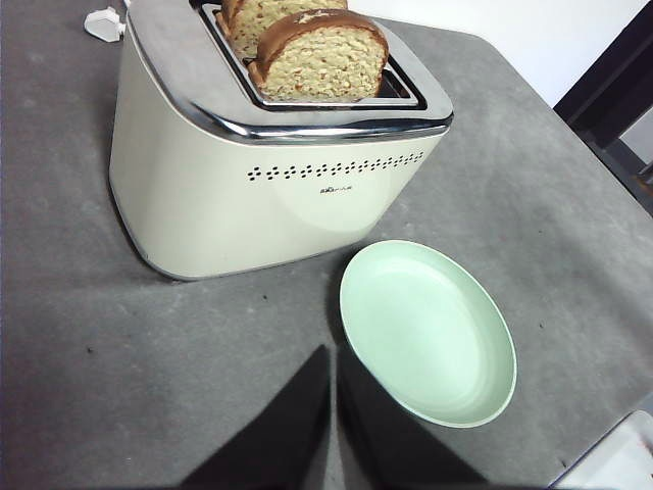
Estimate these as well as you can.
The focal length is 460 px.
(1) Versus the bread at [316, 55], is the mint-green plate at [424, 327] closer or farther in camera depth?
Solution: Farther.
(2) Quick check: is the gripper on the right side of the toaster?
Solution: Yes.
(3) To bring the mint-green plate at [424, 327] over to the bread, does the robot need to move it down or up in the image?
Solution: Up.
(4) Which way along the image's horizontal axis does the mint-green plate at [424, 327] need to go to meet the toaster? Reply with left or right.
Solution: Left.
(5) What is the camera-frame offset (left/right, up/down, forward/back) of the toaster at [232, 181] relative to the bread at [316, 55]? Give it in cm.
Solution: Left: 5.5 cm, down: 8.4 cm, back: 0.7 cm.
